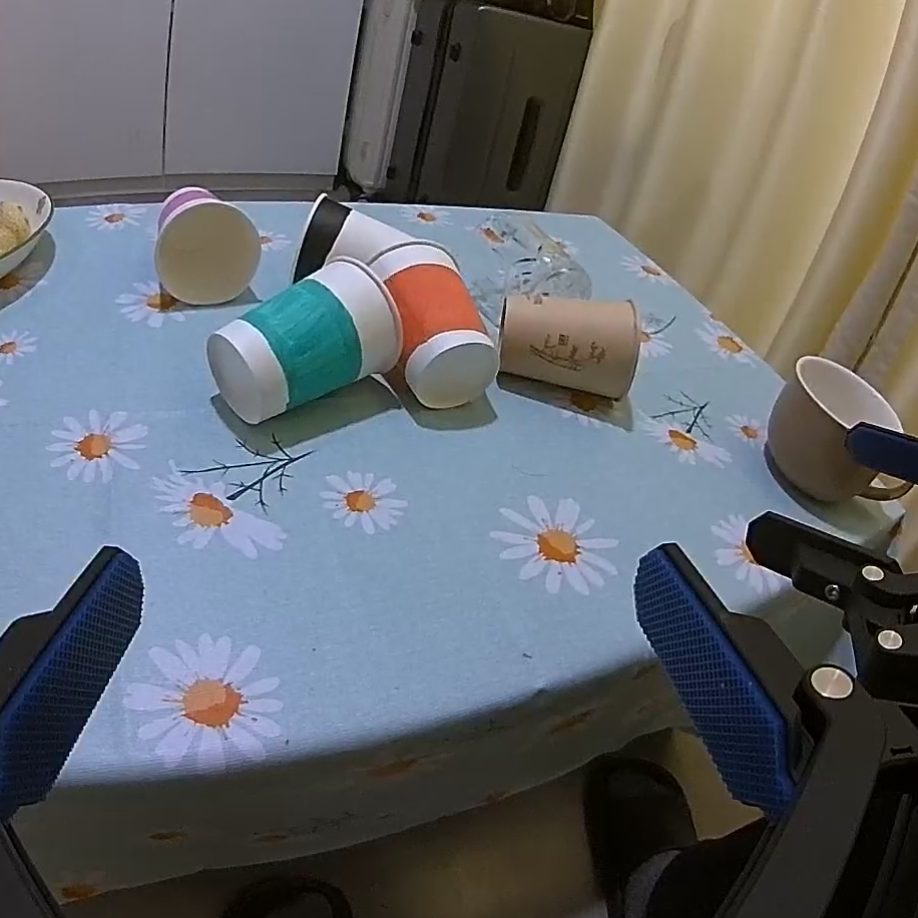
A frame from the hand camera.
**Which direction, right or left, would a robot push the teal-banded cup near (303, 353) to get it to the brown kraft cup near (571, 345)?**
right

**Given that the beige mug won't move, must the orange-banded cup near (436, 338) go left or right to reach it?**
right

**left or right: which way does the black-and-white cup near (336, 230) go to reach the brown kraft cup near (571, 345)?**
right

